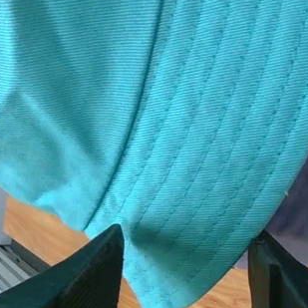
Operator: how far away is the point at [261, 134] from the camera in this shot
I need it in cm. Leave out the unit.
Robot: 12.1
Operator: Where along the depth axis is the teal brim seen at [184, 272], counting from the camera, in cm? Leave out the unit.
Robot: 14.5
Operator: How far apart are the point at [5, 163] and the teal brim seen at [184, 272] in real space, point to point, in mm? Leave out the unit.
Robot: 70
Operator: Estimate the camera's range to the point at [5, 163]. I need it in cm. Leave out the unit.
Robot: 14.7
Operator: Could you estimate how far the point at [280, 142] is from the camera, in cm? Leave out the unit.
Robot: 12.0
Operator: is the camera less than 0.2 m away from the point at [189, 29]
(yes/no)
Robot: Yes
